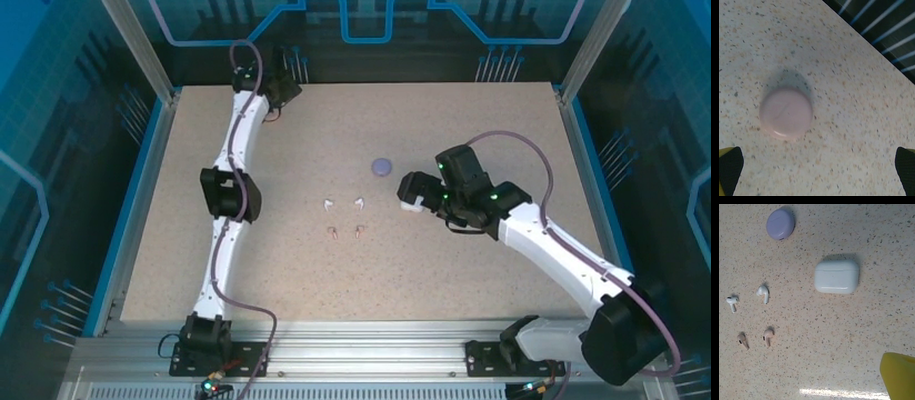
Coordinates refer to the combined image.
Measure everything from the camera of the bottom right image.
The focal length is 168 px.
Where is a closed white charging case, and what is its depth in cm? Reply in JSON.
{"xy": [836, 277], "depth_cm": 21.8}
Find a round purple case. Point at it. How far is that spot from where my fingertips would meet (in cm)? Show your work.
Where the fingertips would meet: pixel (797, 361), depth: about 9.3 cm
Round purple case: pixel (780, 223), depth: about 26.4 cm
Ahead = object depth - fingertip depth = 26.4 - 9.3 = 17.1 cm
Right of the fingertips: about -2.4 cm
Down from the fingertips: about -15.3 cm
Total distance = sqrt(ahead^2 + right^2 + down^2) = sqrt(17.1^2 + (-2.4)^2 + (-15.3)^2) = 23.1 cm
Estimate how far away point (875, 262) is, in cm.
21.4
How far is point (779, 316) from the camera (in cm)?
28.4
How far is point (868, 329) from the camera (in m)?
0.22
